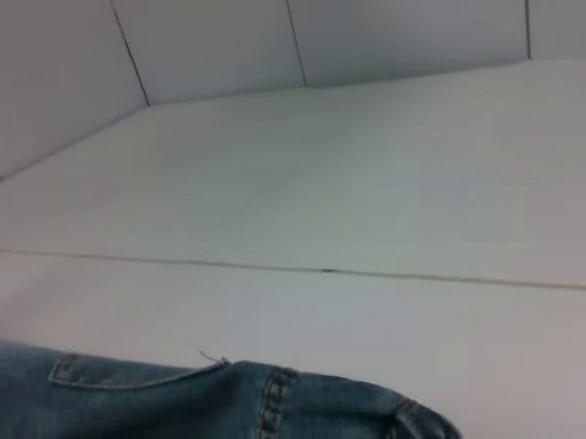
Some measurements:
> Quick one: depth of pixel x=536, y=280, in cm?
35.8 centimetres
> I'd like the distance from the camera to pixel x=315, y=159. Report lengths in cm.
67.9 centimetres
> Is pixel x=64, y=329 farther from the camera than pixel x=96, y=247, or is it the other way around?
pixel x=96, y=247
